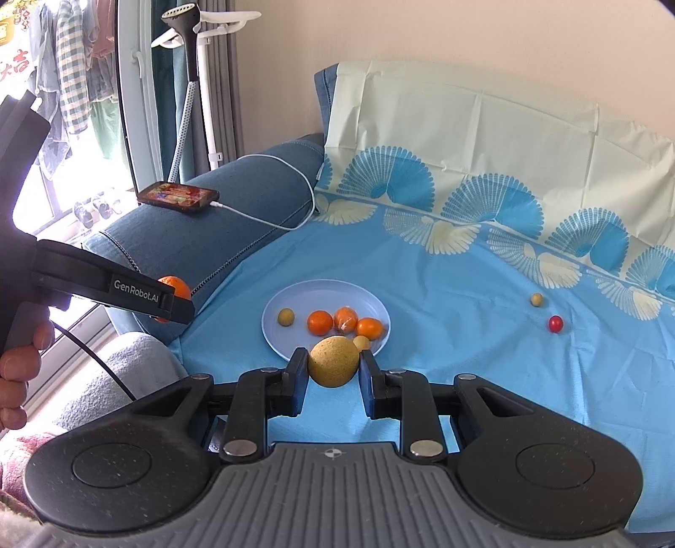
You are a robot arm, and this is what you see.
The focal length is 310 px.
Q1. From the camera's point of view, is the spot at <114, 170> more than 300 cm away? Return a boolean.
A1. False

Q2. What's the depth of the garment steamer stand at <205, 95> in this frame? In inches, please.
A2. Along the camera's viewing axis, the garment steamer stand at <205, 95> is 32.3 in out.

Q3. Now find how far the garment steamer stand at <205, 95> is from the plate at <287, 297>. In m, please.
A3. distance from the plate at <287, 297> to the garment steamer stand at <205, 95> is roughly 0.764 m

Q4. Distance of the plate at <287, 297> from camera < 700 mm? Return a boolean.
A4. True

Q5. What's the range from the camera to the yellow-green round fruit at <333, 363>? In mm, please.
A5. From the lens, the yellow-green round fruit at <333, 363> is about 121 mm away.

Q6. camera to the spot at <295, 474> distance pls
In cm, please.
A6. The spot at <295, 474> appears at a camera distance of 5.0 cm.

